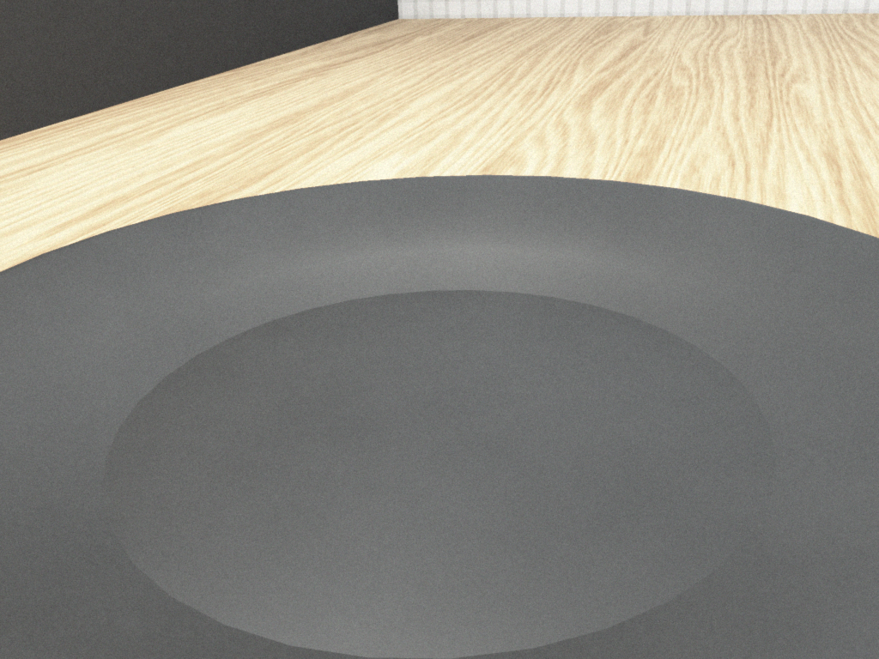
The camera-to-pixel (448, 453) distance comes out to 175 mm.
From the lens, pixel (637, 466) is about 169 mm away.
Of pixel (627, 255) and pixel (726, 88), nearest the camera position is pixel (627, 255).
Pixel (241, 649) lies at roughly 128 mm from the camera.
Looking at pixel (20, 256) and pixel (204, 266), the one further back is pixel (20, 256).
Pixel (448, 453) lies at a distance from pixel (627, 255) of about 105 mm.
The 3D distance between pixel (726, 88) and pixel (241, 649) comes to 515 mm.
